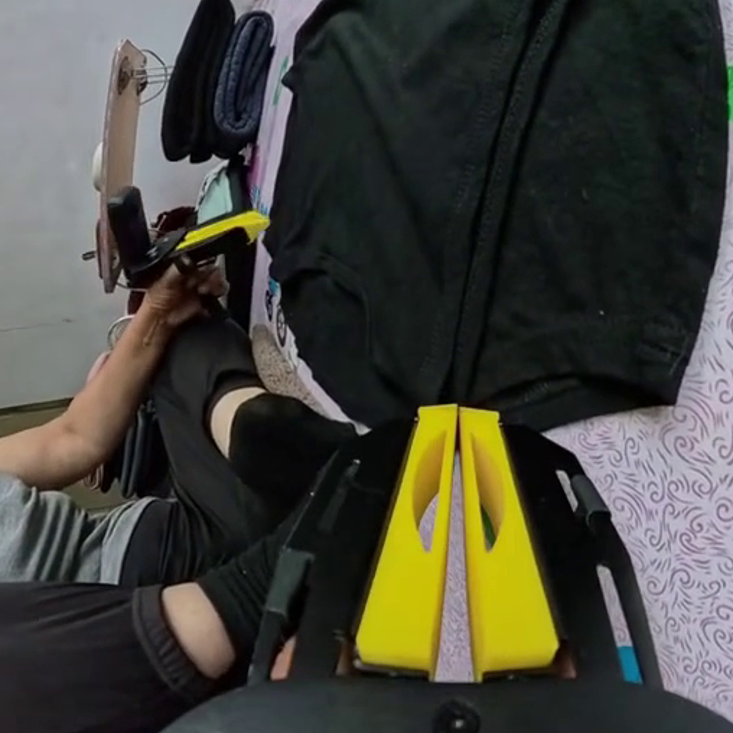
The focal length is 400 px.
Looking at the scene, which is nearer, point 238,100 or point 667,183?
point 667,183

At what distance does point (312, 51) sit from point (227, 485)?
2.814 feet

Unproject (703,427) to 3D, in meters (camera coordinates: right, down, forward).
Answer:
(0.156, 0.026, 0.145)

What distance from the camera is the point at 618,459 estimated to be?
19.0 centimetres

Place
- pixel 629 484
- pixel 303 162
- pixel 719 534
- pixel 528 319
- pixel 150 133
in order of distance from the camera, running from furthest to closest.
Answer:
pixel 150 133 → pixel 303 162 → pixel 528 319 → pixel 629 484 → pixel 719 534

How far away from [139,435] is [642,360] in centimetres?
154.4

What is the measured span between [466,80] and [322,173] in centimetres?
32.4

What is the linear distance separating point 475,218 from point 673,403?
193 mm

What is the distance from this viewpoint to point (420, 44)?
1.098ft

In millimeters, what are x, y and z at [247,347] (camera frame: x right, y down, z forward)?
(-282, -48, 960)

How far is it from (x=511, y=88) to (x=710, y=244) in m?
0.186

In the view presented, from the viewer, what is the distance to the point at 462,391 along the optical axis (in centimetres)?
30.3

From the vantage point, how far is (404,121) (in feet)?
1.192

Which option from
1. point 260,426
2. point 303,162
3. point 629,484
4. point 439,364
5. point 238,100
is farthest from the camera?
point 238,100

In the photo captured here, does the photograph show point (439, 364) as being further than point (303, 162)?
No

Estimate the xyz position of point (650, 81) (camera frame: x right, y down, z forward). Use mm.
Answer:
(134, -154, 148)

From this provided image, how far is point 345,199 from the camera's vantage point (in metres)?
0.493

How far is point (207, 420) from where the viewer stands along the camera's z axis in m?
0.839

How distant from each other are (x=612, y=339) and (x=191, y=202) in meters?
2.761

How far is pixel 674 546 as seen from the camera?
0.508 ft

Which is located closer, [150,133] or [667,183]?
[667,183]

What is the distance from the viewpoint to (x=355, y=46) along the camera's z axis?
476 mm

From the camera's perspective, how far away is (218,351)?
899mm
